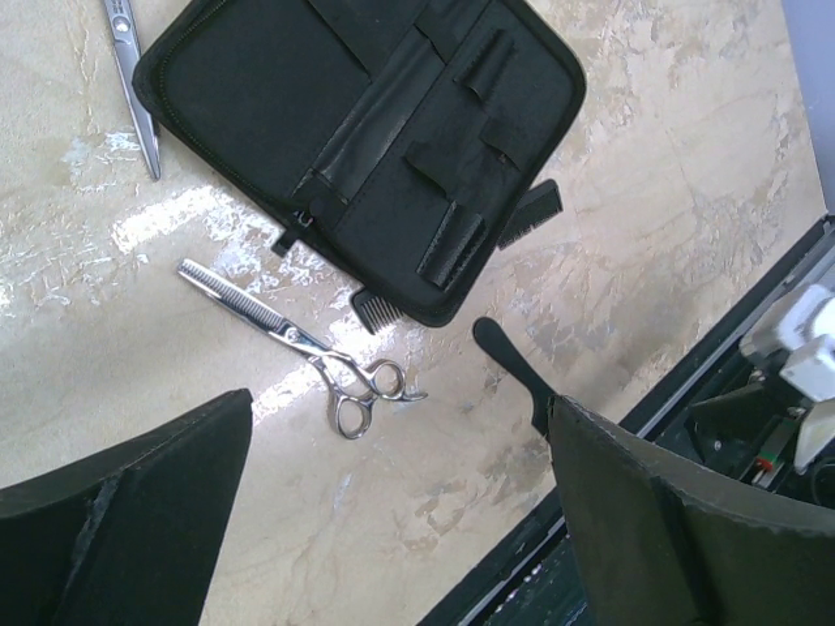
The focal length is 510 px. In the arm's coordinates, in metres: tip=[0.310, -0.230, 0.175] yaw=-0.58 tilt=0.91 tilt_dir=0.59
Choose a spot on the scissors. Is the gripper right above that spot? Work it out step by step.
Scissors: pixel (253, 312)
Spot straight below the gripper: (279, 352)
Gap right in the picture: about -0.015 m
Gap up in the picture: about 0.023 m
Picture right, in the arm's axes = (cos(yaw), sin(yaw)) = (cos(-0.58), sin(-0.58)) = (0.836, -0.548)
Picture up, in the arm's axes = (-sin(yaw), cos(yaw)) = (0.548, 0.836)
Move = gap right * picture right + gap up * picture up = -0.015 * (0.836, -0.548) + 0.023 * (0.548, 0.836) = (0.000, 0.027) m
Target = tip + move = (0.310, -0.230) + (0.000, 0.027) = (0.310, -0.203) m
Distance to move = sqrt(0.000^2 + 0.027^2) = 0.027 m
Lined up (within 0.02 m)? 0.027 >= 0.02, so no
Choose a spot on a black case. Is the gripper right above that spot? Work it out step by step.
Black case: pixel (389, 127)
Spot straight below the gripper: (279, 352)
Gap right in the picture: about 0.062 m
Gap up in the picture: about 0.134 m
Picture right, in the arm's axes = (cos(yaw), sin(yaw)) = (cos(-0.58), sin(-0.58)) = (0.836, -0.548)
Picture up, in the arm's axes = (-sin(yaw), cos(yaw)) = (0.548, 0.836)
Move = gap right * picture right + gap up * picture up = 0.062 * (0.836, -0.548) + 0.134 * (0.548, 0.836) = (0.125, 0.078) m
Target = tip + move = (0.310, -0.230) + (0.125, 0.078) = (0.435, -0.152) m
Distance to move = sqrt(0.125^2 + 0.078^2) = 0.147 m
Lined up (within 0.02 m)? 0.147 >= 0.02, so no
